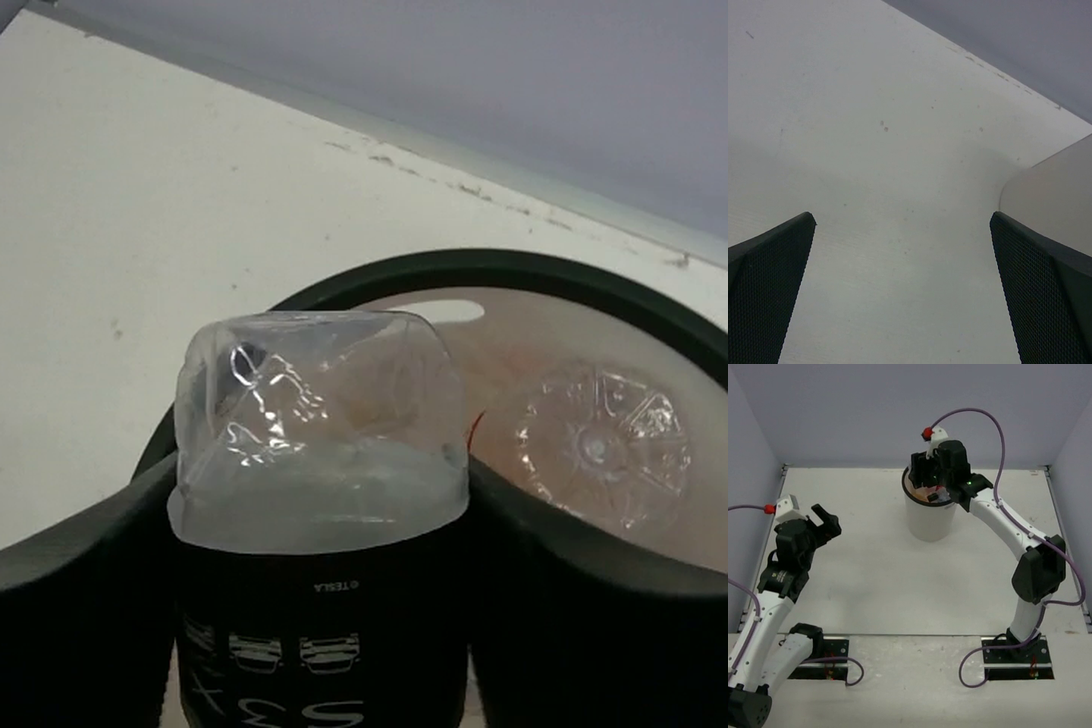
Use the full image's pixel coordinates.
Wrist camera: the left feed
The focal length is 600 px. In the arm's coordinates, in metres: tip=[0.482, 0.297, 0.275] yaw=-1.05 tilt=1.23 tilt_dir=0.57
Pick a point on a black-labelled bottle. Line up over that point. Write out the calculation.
Black-labelled bottle: at (314, 410)
Where the gripper would land: (321, 445)
Error right in the picture ≈ 0.003 m
Error up in the picture ≈ 0.001 m
Picture right, in the arm's axes = (cos(yaw), sin(yaw)) = (cos(-1.05), sin(-1.05)) = (0.498, -0.867)
Picture up, in the arm's axes = (-sin(yaw), cos(yaw)) = (0.867, 0.498)
Move = error right * picture right + error up * picture up = 0.003 * (0.498, -0.867) + 0.001 * (0.867, 0.498) = (0.002, -0.002) m
Goal = tip + move = (0.482, 0.297) + (0.002, -0.002) = (0.484, 0.295) m
Distance to move = sqrt(0.002^2 + (-0.002)^2) = 0.003 m
Lined up to begin with (within 0.02 m)? 0.003 < 0.02, so yes
